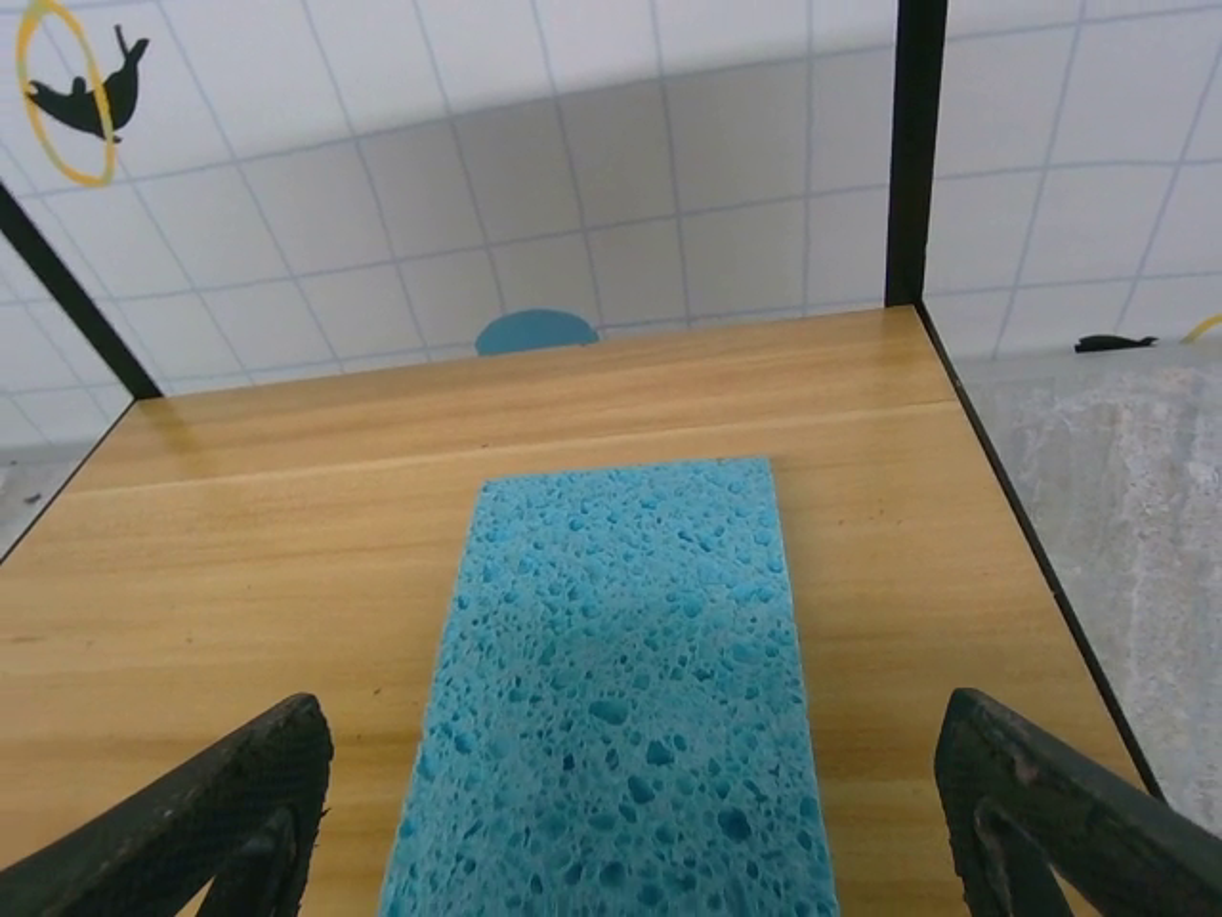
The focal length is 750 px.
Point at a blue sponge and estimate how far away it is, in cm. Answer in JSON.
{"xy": [617, 765], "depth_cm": 13.4}
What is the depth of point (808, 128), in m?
0.427
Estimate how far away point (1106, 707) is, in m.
0.140
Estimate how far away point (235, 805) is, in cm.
7.3
